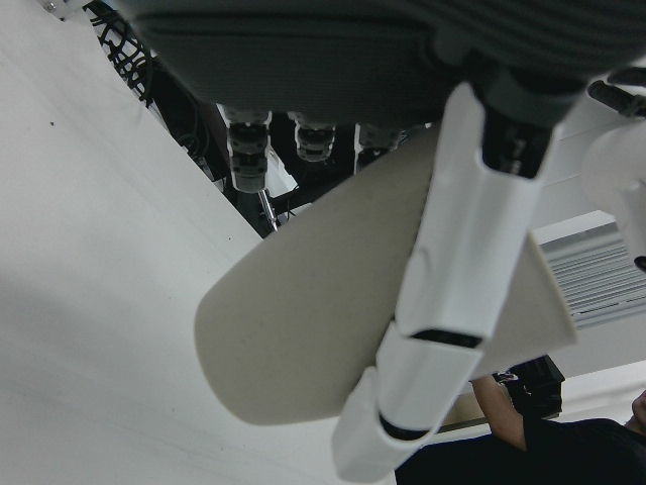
From the camera's point of view, is the point at column 324, row 231 or the point at column 19, row 255 farther away?
1: the point at column 19, row 255
2: the point at column 324, row 231
1: the point at column 19, row 255
Given the point at column 125, row 233 and the point at column 569, row 344, return the one closer to the camera.
1: the point at column 125, row 233
2: the point at column 569, row 344
2: the point at column 569, row 344
Checking: how far is the point at column 232, row 342 from my camera right now?
1: 245 millimeters
2: 122 millimeters
2: 122 millimeters
Range to the point at column 418, row 31?
1: 110 millimeters
2: 51 millimeters
3: 75 millimeters
3: 75 millimeters
From where this photo was taken, how far away is the point at column 282, row 309?
1: 338 millimeters
2: 236 millimeters
3: 115 millimeters
4: 165 millimeters
3: 115 millimeters
